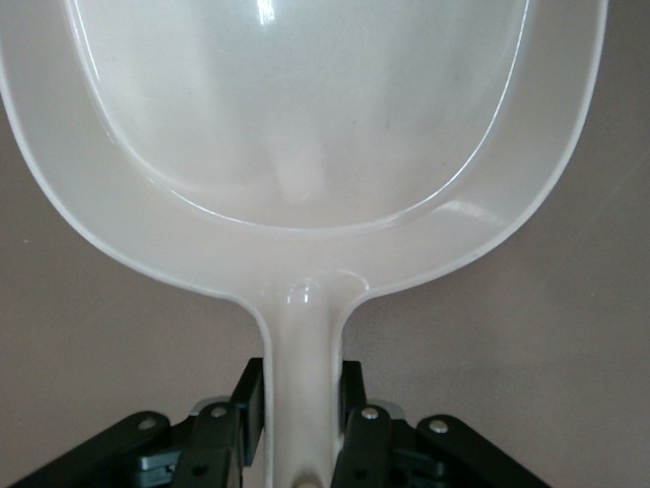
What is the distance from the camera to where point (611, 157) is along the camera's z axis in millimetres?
195

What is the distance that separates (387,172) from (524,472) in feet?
0.425

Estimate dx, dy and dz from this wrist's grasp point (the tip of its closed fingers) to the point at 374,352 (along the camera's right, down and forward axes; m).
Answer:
(0.036, -0.004, 0.057)

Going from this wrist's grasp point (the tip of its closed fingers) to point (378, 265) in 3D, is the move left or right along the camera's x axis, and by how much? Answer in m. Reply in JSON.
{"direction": "right", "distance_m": 0.031}

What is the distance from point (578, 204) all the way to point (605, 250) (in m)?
0.030

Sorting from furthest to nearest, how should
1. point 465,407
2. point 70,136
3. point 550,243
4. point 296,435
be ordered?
point 465,407 > point 550,243 > point 70,136 > point 296,435

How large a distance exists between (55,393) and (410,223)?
225 mm

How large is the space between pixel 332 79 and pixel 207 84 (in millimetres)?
56

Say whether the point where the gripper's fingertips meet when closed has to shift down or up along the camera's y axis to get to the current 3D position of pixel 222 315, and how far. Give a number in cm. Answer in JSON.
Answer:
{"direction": "up", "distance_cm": 2.5}

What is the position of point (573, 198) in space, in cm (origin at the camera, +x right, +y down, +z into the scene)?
(12.6, -2.5, 20.1)

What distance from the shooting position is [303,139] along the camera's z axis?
182mm

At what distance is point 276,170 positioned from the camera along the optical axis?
0.184m

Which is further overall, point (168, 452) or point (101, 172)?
point (101, 172)

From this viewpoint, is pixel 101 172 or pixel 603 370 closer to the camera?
pixel 101 172

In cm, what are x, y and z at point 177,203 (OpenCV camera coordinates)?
(-6.9, -2.0, 18.1)

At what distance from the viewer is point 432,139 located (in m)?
0.182

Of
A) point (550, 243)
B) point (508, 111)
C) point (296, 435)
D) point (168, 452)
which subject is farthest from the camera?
point (550, 243)

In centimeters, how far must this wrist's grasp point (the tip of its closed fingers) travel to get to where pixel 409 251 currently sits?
7.6

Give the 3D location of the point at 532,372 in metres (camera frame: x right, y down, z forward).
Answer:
(0.117, 0.071, 0.224)

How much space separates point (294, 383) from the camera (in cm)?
13.9

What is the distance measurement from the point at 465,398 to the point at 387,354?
55mm

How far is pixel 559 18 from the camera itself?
0.169m

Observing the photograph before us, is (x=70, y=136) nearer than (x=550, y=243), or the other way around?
(x=70, y=136)

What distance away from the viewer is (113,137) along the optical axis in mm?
175

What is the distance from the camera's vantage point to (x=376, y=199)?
0.614ft

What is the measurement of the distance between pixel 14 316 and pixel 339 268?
18.8 cm

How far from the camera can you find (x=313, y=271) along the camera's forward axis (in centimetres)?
16.2
